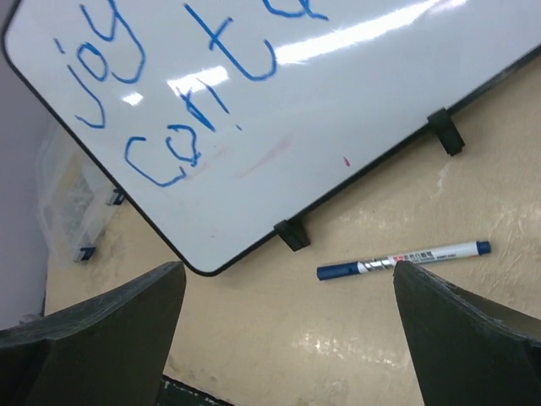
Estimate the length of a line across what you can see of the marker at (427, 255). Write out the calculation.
Actual size ≈ 13.7 cm
Edge pixels: (317, 273), (490, 246)
Size in pixels = √((490 − 317)² + (273 − 246)²) = 175 px
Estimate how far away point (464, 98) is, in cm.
24.4
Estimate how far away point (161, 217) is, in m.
0.360
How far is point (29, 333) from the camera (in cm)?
7.1
